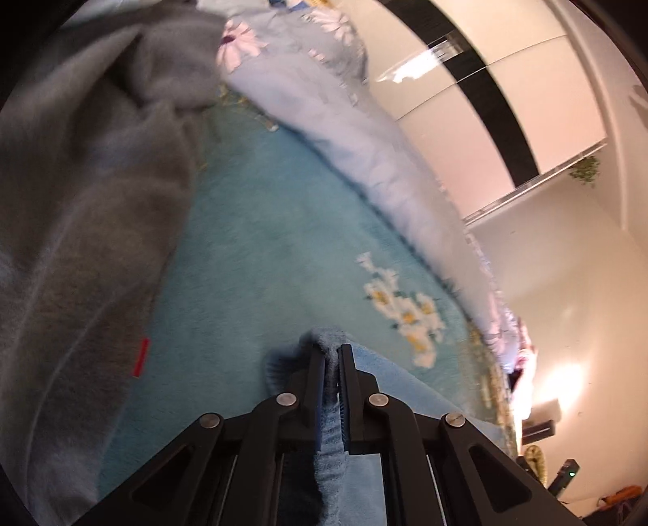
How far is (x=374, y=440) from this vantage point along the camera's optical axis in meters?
0.07

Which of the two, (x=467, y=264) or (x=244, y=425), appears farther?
(x=467, y=264)

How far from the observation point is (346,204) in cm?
33.7

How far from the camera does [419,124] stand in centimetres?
130.6

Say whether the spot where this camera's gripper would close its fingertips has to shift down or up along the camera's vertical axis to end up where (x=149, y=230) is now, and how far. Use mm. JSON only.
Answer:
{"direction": "up", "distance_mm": 57}

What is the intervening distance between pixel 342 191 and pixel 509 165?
1827 mm

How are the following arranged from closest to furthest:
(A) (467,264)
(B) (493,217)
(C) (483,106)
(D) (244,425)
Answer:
(D) (244,425), (A) (467,264), (C) (483,106), (B) (493,217)

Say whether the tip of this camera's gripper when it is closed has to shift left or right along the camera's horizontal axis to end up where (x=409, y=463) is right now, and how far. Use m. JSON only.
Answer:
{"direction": "right", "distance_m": 0.021}

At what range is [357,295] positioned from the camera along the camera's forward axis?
0.27 meters

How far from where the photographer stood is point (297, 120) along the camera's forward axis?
0.976 ft

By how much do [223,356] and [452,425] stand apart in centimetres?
12.5

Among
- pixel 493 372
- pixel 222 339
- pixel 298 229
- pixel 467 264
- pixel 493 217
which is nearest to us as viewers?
pixel 222 339

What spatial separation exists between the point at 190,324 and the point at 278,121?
0.31m

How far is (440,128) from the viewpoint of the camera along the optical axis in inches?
50.84

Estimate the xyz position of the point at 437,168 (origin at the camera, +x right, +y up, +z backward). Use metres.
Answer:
(0.783, 0.837, -1.523)

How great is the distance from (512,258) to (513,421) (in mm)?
2409

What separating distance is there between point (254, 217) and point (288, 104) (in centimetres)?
21.6

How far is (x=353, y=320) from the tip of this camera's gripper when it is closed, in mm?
118

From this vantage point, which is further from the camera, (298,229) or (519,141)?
(519,141)

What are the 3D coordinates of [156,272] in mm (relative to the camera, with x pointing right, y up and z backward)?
(-76, 6, -91)

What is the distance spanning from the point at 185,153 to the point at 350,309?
0.659 ft

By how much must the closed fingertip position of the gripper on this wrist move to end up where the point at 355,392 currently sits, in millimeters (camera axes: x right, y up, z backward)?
(10, -4, 46)

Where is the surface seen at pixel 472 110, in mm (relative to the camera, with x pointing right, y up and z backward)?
(945, 1151, -1125)

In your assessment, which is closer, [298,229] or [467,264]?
[298,229]

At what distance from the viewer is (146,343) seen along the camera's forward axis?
103 mm

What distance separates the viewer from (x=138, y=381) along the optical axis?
9.1cm

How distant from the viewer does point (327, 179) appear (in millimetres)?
328
